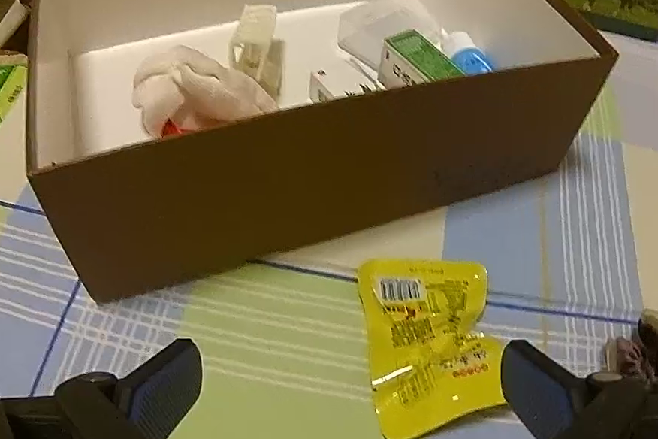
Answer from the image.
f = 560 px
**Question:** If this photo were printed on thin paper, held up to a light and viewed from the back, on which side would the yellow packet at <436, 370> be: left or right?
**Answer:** left

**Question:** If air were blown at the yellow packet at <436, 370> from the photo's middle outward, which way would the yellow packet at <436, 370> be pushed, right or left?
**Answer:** right

